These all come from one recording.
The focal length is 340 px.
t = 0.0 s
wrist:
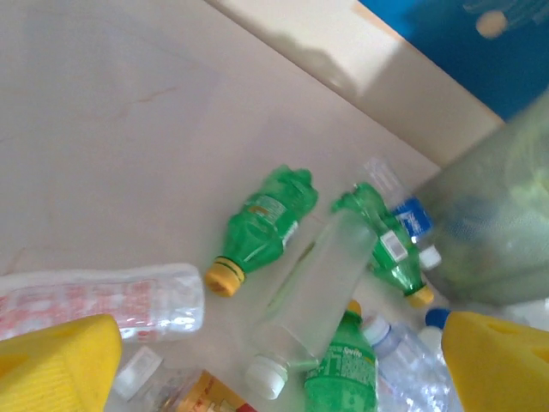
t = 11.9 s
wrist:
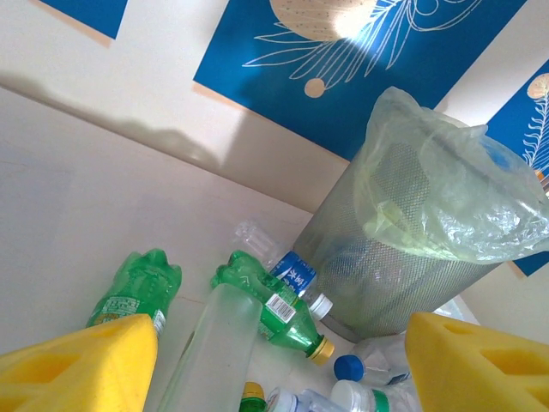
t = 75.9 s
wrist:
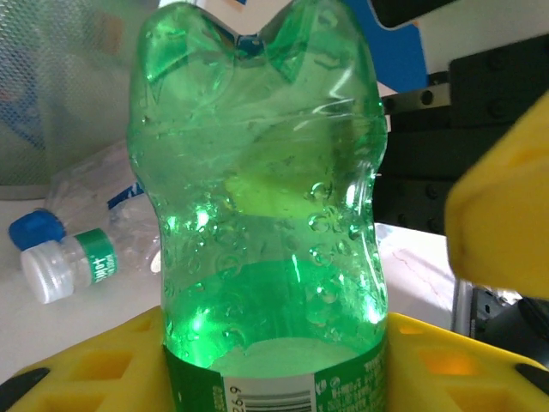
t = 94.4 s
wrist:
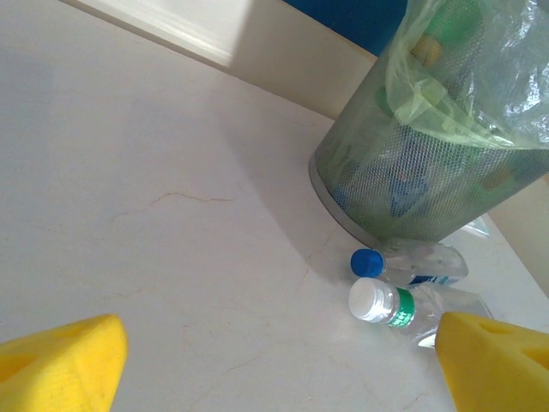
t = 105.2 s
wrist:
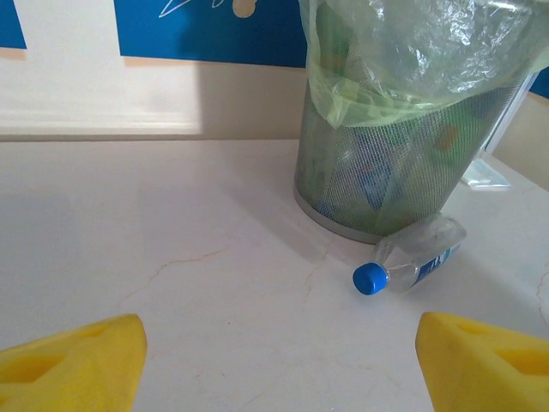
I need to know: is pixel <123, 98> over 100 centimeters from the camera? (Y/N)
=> N
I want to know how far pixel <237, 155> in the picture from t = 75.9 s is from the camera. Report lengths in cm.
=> Estimated at 6.4 centimeters.
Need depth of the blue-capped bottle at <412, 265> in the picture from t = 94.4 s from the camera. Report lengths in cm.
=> About 36.2 centimeters from the camera.
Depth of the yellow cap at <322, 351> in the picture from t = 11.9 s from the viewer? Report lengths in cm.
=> Estimated at 37.1 centimeters.
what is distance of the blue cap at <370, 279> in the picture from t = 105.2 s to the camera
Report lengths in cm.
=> Close to 33.3 centimeters.
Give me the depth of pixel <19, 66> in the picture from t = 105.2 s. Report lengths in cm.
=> It's roughly 49.0 centimeters from the lens.
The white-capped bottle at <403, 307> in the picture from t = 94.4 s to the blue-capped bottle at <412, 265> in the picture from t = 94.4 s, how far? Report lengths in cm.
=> roughly 6.1 centimeters
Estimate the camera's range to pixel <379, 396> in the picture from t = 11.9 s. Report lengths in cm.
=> About 35.4 centimeters.
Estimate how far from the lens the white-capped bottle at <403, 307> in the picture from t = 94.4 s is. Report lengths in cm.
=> Approximately 31.7 centimeters.
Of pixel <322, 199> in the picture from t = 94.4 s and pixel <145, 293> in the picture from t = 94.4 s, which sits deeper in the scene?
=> Pixel <322, 199> in the picture from t = 94.4 s lies farther out.
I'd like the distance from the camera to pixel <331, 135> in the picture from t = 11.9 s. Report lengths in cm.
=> It's about 64.4 centimeters away.
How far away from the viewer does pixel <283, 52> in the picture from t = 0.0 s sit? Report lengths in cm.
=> Maybe 60.4 centimeters.
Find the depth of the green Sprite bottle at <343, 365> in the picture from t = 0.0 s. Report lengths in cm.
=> The camera is 27.6 centimeters from the green Sprite bottle at <343, 365> in the picture from t = 0.0 s.
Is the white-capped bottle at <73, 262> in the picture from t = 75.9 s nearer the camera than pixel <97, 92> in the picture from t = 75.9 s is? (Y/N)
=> Y
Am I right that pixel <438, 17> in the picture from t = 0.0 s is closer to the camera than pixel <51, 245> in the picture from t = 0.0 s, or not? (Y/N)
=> N
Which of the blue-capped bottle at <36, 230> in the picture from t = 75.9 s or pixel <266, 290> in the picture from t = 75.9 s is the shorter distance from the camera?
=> Pixel <266, 290> in the picture from t = 75.9 s is in front.
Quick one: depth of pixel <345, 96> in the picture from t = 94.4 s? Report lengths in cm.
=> Somewhere near 64.2 centimeters.
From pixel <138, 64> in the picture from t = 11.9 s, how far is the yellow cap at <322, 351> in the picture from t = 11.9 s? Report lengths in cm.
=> The distance is about 48.8 centimeters.
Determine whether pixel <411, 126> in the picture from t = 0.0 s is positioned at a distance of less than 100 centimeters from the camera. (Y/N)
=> Y
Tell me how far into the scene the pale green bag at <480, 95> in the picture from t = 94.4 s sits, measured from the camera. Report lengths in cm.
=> 27.7 centimeters.
